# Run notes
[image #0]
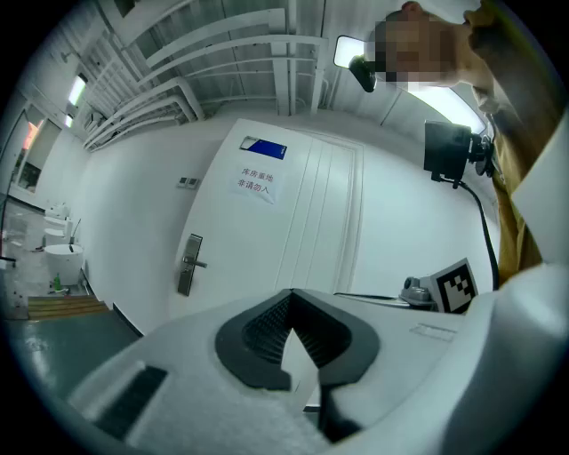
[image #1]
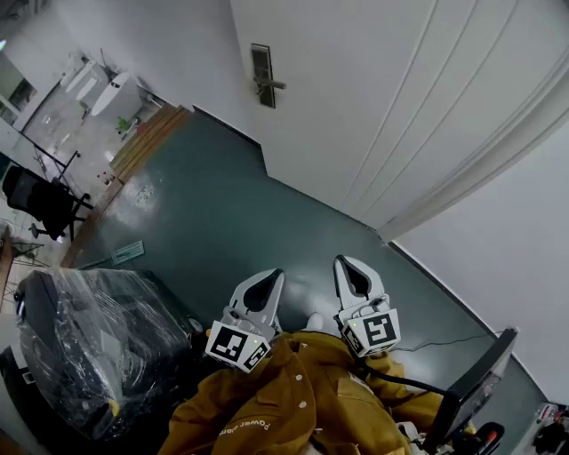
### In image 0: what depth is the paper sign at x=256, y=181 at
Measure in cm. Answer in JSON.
{"answer_cm": 73.8}

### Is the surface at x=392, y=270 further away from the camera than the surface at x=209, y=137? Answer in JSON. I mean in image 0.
{"answer": false}

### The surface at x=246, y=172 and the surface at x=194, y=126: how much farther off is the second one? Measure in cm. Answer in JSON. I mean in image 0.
{"answer_cm": 29.4}

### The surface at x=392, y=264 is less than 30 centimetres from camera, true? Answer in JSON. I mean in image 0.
{"answer": false}

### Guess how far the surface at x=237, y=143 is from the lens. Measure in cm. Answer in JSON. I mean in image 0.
{"answer_cm": 76.1}

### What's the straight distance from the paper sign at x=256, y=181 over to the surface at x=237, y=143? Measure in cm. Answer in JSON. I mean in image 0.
{"answer_cm": 31.6}

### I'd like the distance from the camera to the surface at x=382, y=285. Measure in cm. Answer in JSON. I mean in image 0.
{"answer_cm": 67.7}

